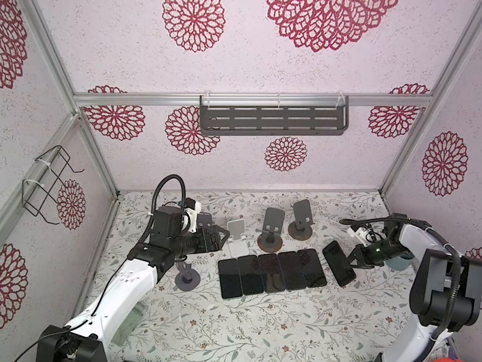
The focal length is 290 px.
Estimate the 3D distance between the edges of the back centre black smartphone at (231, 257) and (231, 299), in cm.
15.1
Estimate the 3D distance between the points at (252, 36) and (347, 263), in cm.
74.5
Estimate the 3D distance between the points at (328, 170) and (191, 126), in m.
0.60
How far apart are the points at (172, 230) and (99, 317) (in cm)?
24.5
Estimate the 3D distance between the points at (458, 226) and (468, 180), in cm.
14.1
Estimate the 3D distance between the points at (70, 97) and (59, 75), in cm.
6.9
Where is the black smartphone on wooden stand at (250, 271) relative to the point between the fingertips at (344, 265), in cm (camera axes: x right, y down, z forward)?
-30.6, 3.2, 6.0
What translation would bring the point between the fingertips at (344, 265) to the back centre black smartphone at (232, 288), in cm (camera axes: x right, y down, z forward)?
-36.7, 8.0, 1.3
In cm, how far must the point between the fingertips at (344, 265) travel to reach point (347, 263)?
1.5
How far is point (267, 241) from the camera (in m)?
1.06
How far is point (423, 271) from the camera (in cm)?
53.8
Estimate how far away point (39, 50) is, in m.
0.81
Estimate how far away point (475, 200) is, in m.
0.82
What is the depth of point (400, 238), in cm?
71.5
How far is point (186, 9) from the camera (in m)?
0.77
